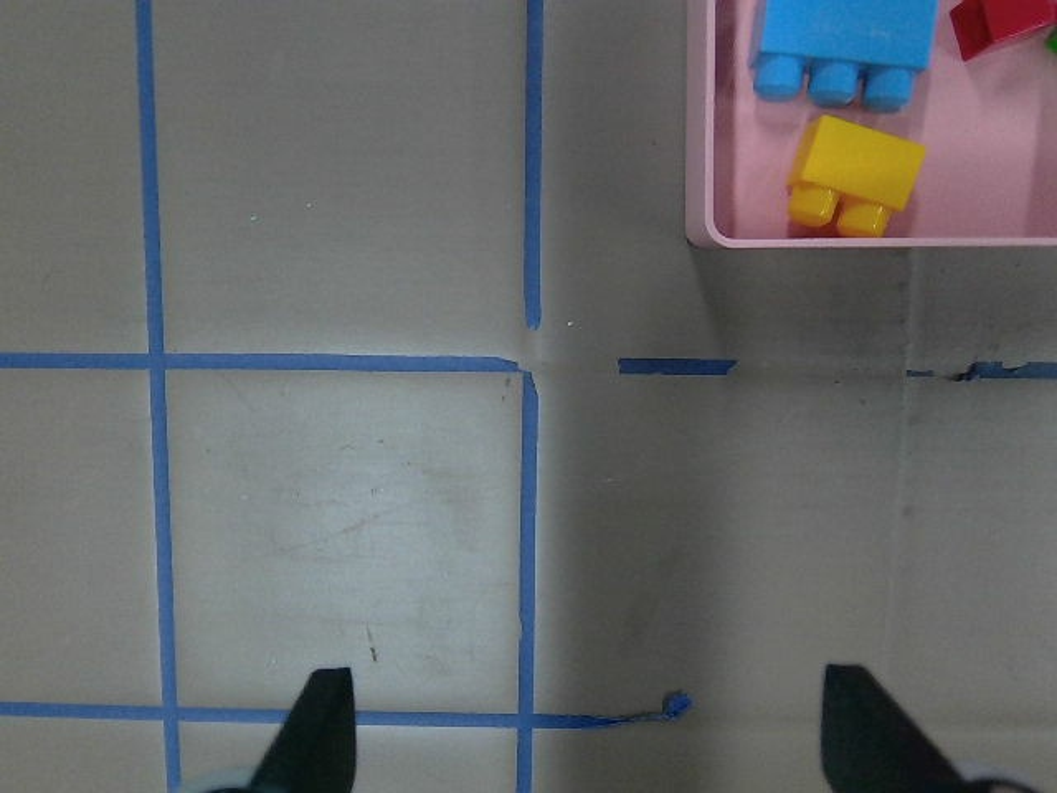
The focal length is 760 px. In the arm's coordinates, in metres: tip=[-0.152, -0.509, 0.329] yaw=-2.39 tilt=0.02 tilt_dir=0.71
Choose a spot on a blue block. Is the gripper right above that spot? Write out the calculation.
Blue block: pixel (849, 42)
Spot straight below the gripper: (561, 433)
Offset right in the picture ~ 0.162 m
Offset up in the picture ~ 0.226 m
Picture right, in the arm's axes = (cos(yaw), sin(yaw)) = (cos(-2.39), sin(-2.39)) = (-0.731, -0.683)
Picture up, in the arm's axes = (-sin(yaw), cos(yaw)) = (0.683, -0.731)
Move = offset right * picture right + offset up * picture up = 0.162 * (-0.731, -0.683) + 0.226 * (0.683, -0.731) = (0.036, -0.276) m
New position = tip + move = (-0.152, -0.509) + (0.036, -0.276) = (-0.116, -0.785) m
Distance to move = sqrt(0.036**2 + (-0.276)**2) = 0.278 m
Lined up (within 0.02 m)? 0.278 >= 0.02, so no
